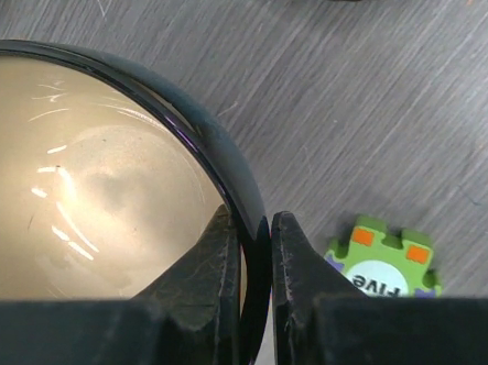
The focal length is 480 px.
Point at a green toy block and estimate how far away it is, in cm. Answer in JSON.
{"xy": [382, 262], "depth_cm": 21.5}
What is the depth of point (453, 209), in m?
0.222
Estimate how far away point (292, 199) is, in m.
0.240
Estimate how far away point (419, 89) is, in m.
0.217
